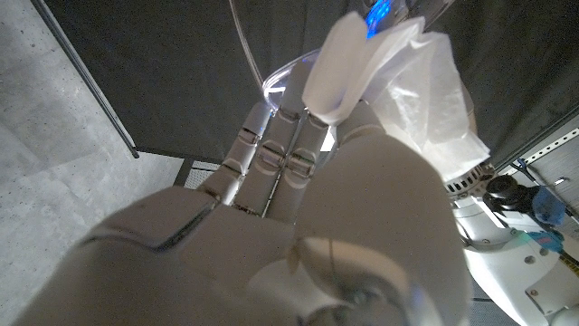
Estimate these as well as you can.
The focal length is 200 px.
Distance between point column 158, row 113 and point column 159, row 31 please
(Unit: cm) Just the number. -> 27.9
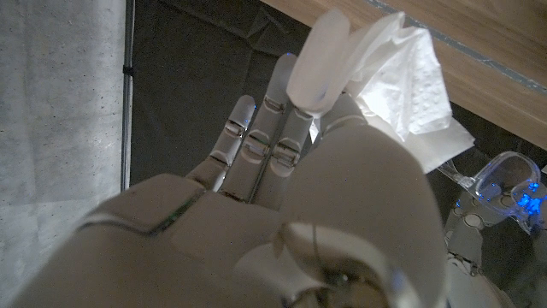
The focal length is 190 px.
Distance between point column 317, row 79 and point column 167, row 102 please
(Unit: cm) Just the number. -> 69.1
